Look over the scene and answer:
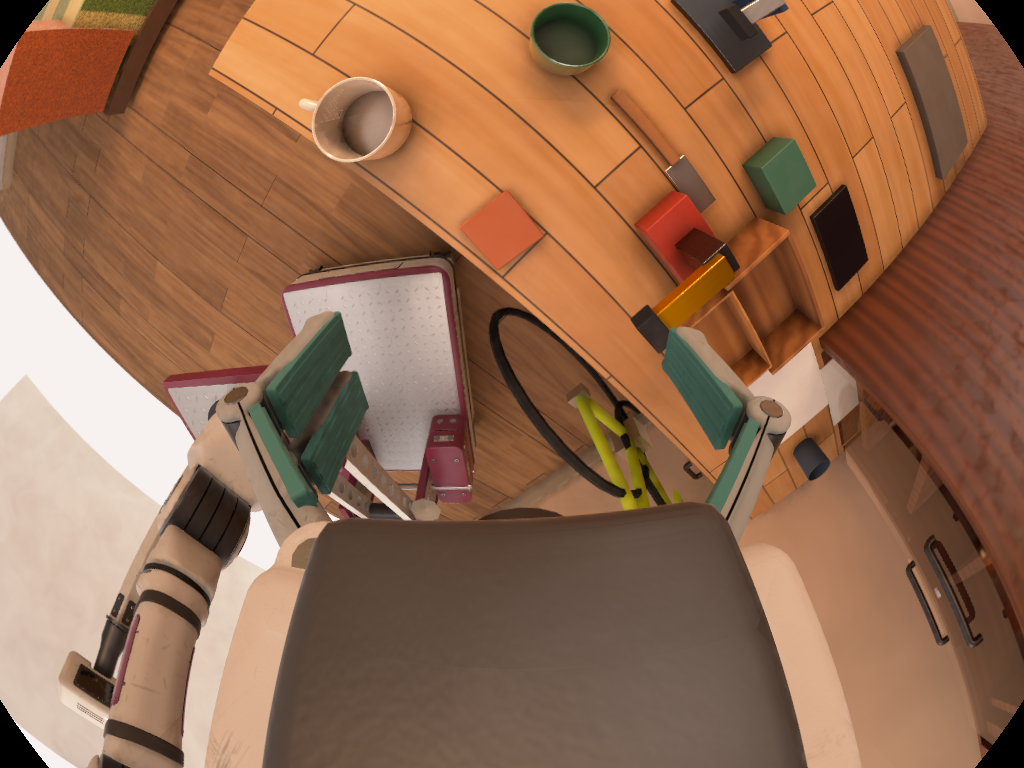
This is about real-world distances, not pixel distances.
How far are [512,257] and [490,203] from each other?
0.07 meters

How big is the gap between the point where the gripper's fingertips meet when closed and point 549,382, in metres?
1.30

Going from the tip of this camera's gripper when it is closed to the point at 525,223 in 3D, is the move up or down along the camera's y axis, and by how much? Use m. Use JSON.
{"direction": "up", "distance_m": 0.175}

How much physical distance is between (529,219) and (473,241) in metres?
0.07

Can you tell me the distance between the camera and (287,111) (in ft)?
0.96

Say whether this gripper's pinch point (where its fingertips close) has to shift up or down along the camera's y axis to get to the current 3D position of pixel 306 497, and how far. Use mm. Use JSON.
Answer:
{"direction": "down", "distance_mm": 32}

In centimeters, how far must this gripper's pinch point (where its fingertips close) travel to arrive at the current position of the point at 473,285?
110.5

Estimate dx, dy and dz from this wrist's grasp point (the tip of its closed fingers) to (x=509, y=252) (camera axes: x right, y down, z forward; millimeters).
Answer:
(-2, -146, 283)

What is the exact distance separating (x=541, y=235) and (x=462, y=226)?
0.09m

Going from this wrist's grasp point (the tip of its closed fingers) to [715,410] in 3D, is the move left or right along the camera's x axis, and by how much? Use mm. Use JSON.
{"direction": "right", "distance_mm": 63}

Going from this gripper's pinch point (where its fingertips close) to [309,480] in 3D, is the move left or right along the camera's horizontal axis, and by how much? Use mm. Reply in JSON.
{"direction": "left", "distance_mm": 65}

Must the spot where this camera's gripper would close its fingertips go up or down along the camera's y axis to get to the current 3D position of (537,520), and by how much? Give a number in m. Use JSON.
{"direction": "down", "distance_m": 0.021}

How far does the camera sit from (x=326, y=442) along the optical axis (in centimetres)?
10.6

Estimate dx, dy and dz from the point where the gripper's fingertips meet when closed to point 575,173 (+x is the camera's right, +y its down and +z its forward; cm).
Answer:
(7.4, -23.2, 23.4)

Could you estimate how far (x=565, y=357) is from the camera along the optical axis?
135.8cm

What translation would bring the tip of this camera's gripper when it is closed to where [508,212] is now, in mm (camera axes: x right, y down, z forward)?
(-3, -186, 254)

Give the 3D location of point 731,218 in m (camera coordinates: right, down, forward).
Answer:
(0.294, -0.222, 0.389)

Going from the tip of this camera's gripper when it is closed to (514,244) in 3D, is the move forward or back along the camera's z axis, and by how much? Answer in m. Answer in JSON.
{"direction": "forward", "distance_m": 0.277}

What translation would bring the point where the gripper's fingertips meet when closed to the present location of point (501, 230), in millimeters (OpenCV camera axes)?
(-12, -168, 266)

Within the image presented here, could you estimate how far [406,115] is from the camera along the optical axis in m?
0.29
